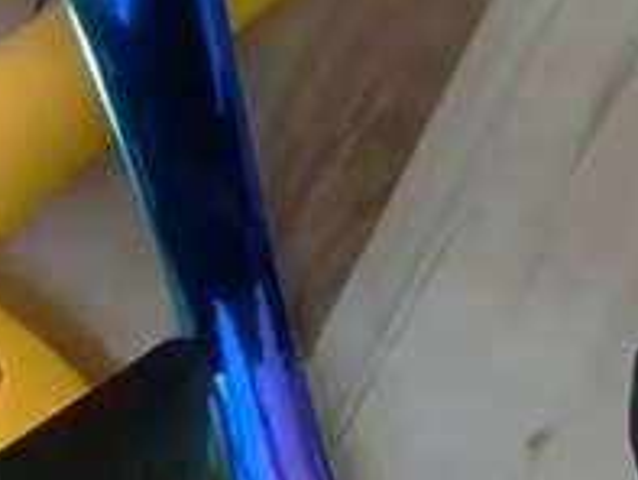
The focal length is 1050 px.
From where this photo was taken, how far away is the spot at pixel (212, 108)? (Unit: centimeters) Answer in JSON. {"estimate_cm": 11.2}
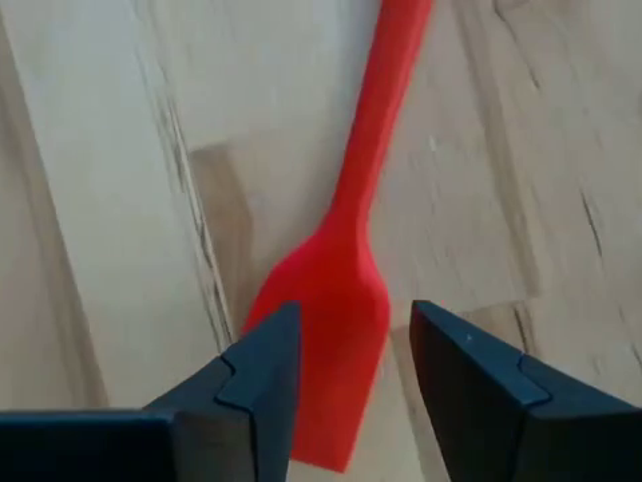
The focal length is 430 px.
From where this photo was taken, how far away is the spot at pixel (431, 189)? (Unit: centimeters) Answer in JSON. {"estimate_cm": 12.0}
